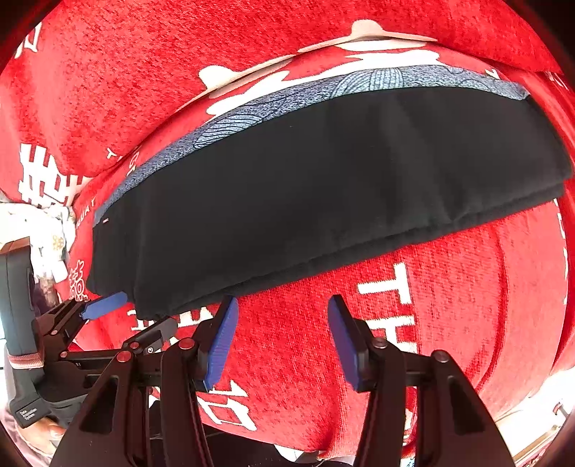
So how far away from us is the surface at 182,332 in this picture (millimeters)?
231 millimeters
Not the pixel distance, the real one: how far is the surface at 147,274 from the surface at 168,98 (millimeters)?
262 millimeters
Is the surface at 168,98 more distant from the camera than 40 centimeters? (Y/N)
N
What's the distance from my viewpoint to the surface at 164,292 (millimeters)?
219 millimeters
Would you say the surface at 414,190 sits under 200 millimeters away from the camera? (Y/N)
Y
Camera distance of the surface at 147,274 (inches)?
9.2 inches
